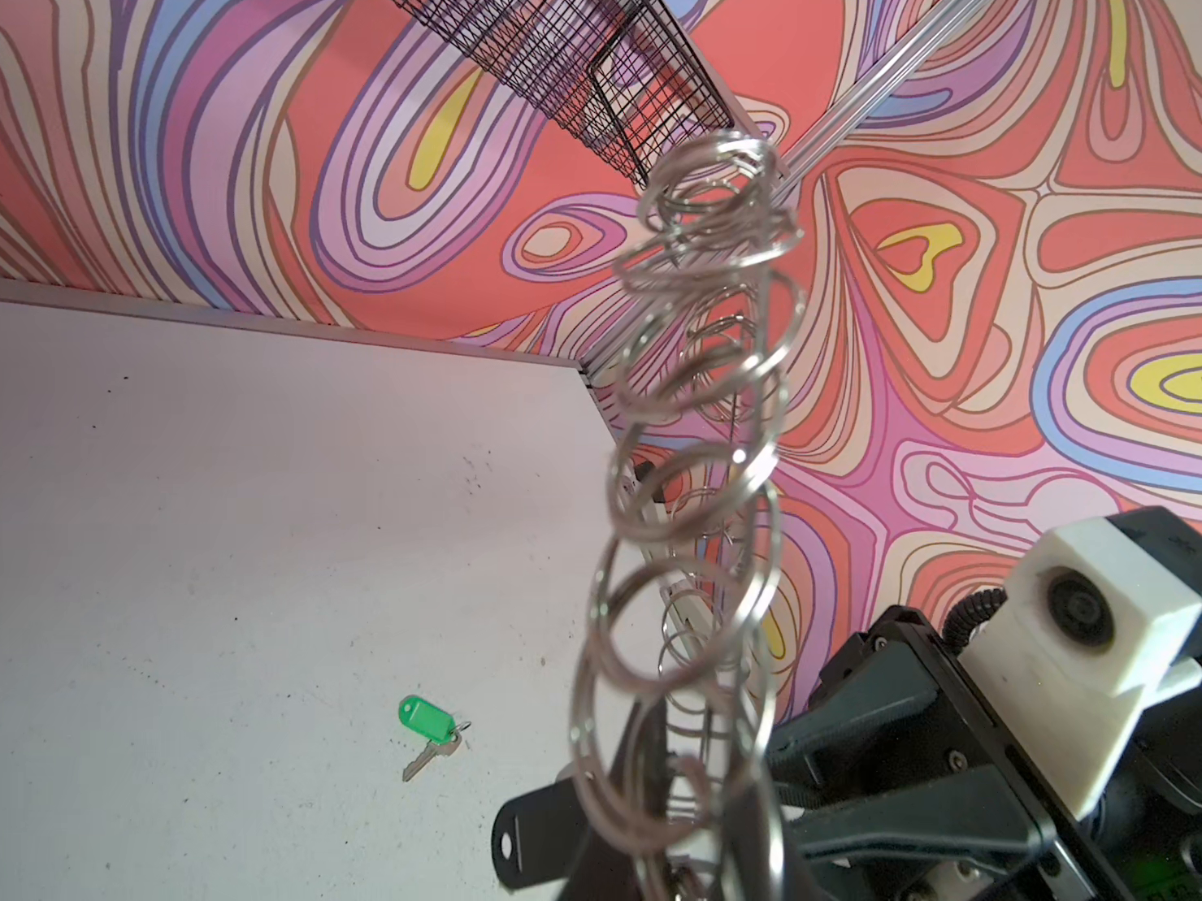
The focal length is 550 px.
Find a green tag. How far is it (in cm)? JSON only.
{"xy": [421, 716], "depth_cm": 44.4}
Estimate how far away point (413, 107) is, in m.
0.496
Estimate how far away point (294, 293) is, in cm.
57.4
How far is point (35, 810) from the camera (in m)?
0.283
